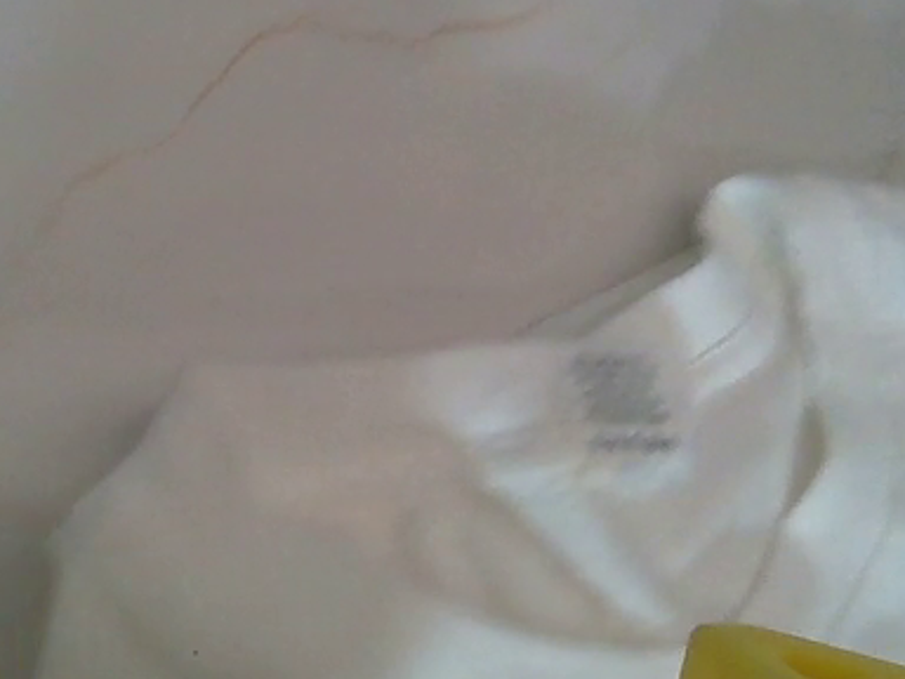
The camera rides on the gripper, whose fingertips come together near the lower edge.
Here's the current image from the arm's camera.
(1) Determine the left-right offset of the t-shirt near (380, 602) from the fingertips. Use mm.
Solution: Right: 9 mm.
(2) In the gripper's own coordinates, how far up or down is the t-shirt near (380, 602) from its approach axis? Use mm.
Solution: Down: 48 mm.
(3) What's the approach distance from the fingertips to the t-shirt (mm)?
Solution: 64 mm.
